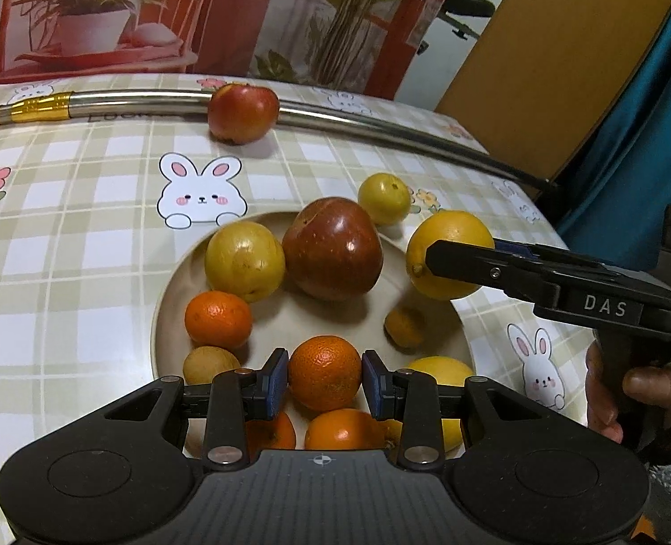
(1) Please determine how far apart the dark red apple at <332, 249> and the spot at <261, 259> are. Use centimeters.
Solution: Just about 3.9 centimeters.
(2) Distance of the tangerine at <218, 319> relative to the plate at <169, 298>? Use centimeters.
Solution: About 3.2 centimeters.
(3) Does the camera see the dark red apple at <332, 249> from a shorter distance than the plate at <169, 298>? (Y/N)
Solution: N
(4) In this picture, how far from the camera is the spot at <261, 259>? Use centimeters.
Solution: 17.1 centimeters or so.
(5) Given 8.7 centimeters, is the tangerine at <218, 319> nearer the camera than that? (Y/N)
Solution: N
